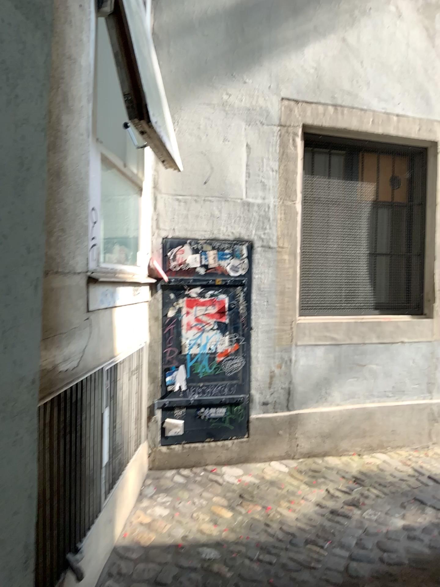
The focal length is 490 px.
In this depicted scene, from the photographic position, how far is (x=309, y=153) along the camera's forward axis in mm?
3332

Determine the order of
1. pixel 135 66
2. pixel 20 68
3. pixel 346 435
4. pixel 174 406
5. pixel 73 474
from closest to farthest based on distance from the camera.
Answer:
1. pixel 20 68
2. pixel 73 474
3. pixel 135 66
4. pixel 174 406
5. pixel 346 435

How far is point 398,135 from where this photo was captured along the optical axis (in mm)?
3447

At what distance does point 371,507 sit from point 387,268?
1673mm

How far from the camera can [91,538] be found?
6.30ft

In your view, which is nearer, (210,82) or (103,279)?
(103,279)

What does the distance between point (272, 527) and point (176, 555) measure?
525 millimetres

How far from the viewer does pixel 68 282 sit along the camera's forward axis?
164 cm

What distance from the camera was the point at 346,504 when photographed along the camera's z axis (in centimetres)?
267

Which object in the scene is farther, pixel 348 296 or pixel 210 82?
pixel 348 296

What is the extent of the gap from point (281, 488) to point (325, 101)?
247cm

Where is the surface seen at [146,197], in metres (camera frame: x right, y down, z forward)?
(-0.44, -0.55, 2.87)

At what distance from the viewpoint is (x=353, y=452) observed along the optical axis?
11.0 ft

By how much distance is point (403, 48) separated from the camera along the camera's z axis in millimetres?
3447

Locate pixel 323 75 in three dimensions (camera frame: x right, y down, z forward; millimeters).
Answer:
(678, -1433, 3246)

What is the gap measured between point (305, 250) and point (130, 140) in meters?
1.33

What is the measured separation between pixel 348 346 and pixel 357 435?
0.63 meters

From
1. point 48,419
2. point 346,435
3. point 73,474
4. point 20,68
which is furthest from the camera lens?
point 346,435

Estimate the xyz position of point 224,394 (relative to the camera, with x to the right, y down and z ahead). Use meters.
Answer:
(0.02, 0.65, 3.09)

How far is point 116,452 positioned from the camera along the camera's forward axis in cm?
225

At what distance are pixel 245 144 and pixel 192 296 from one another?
1011 millimetres

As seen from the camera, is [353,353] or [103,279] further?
[353,353]

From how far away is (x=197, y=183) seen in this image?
2992 mm
